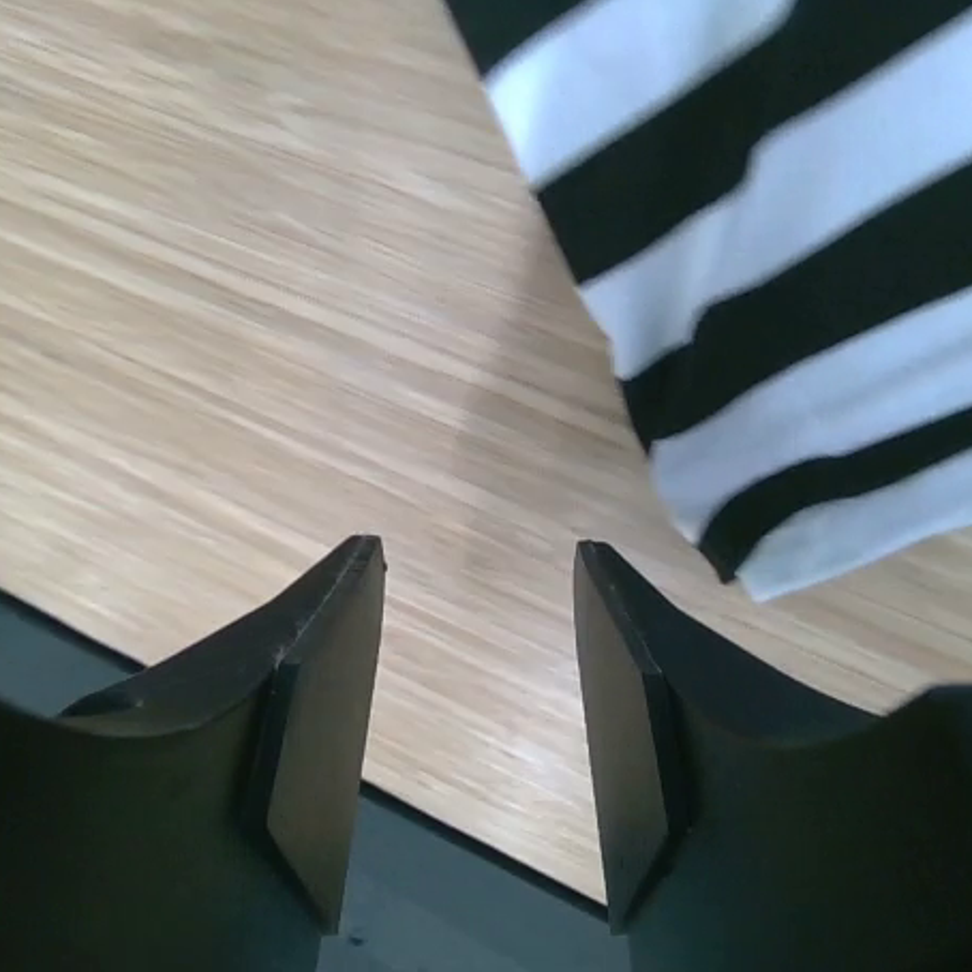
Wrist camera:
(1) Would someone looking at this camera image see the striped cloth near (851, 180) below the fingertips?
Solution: no
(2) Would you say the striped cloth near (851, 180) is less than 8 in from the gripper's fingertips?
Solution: yes
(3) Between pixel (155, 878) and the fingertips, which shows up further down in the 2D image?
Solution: pixel (155, 878)
